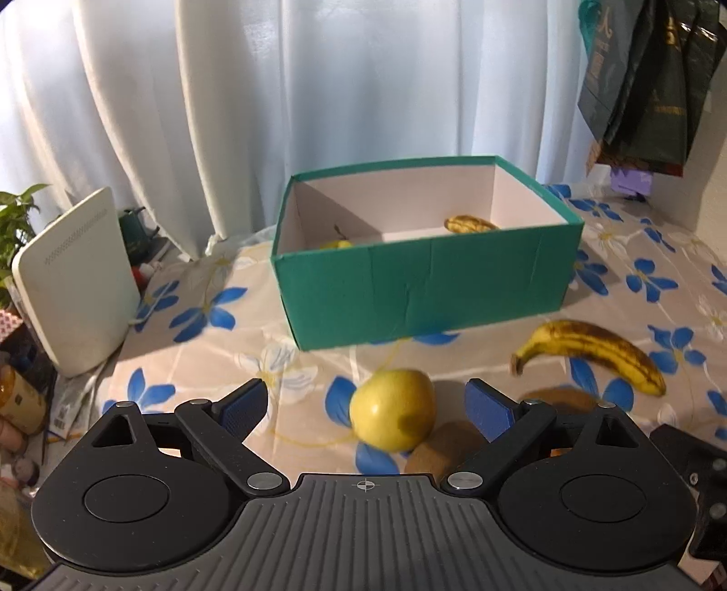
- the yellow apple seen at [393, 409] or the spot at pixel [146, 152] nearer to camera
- The yellow apple seen at [393, 409].
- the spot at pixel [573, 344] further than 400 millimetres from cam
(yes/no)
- No.
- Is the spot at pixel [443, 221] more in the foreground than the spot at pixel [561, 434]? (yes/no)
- No.
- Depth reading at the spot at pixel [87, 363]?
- 326 millimetres.
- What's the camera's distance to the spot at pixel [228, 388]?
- 297 millimetres.
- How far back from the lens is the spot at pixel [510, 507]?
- 50 millimetres.
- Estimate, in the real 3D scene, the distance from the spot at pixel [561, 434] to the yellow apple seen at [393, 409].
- 144 millimetres.
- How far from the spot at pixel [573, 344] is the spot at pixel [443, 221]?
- 269 millimetres.
